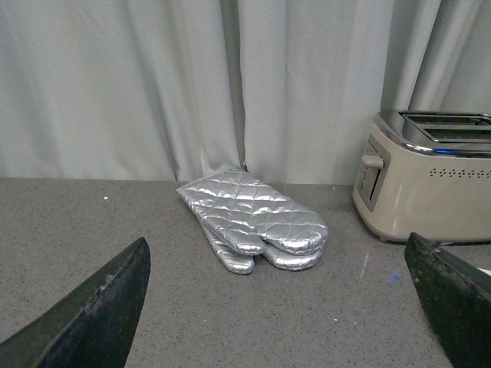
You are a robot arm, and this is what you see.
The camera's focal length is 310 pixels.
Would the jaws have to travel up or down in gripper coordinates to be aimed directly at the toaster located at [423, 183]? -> Down
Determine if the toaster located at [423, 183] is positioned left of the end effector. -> No
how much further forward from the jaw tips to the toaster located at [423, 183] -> About 31 centimetres
